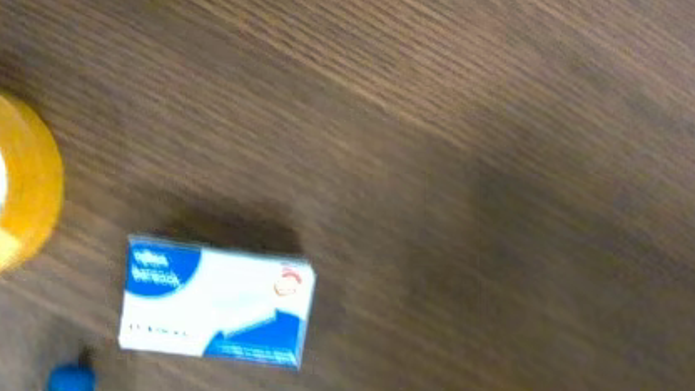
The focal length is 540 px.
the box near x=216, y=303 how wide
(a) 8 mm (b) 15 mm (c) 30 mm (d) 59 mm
c
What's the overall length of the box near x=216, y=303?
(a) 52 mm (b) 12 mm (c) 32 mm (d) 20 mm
a
